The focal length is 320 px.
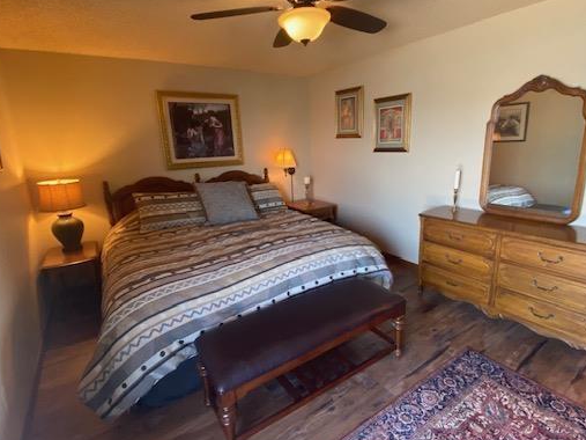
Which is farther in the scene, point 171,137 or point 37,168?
point 171,137

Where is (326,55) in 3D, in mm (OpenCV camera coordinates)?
(344, -1668, 3151)

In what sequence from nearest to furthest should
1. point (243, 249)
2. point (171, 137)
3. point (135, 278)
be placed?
1. point (135, 278)
2. point (243, 249)
3. point (171, 137)

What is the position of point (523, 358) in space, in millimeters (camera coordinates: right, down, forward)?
(1482, 885, 2038)

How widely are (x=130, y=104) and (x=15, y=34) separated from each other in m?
0.95

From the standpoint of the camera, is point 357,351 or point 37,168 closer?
point 357,351

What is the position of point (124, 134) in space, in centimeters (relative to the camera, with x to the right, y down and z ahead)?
(-167, -85, 314)

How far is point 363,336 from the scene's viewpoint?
234 centimetres

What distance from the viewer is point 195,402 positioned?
184 centimetres

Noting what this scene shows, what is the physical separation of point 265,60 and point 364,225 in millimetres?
2147

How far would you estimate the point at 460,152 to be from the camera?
2704mm

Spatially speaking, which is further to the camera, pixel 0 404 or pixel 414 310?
pixel 414 310

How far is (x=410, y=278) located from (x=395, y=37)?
2.23 meters

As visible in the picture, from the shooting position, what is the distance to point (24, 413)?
1.68m

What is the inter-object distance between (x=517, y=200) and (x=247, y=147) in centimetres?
279

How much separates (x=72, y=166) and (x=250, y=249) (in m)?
2.03

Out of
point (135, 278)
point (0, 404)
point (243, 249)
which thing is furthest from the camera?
point (243, 249)

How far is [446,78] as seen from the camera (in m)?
2.69

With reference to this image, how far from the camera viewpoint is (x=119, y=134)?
312 centimetres

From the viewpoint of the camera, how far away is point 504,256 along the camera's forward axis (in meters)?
2.22

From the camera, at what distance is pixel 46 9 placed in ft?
6.38

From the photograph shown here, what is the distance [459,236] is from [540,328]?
2.53ft

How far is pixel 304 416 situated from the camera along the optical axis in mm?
1699
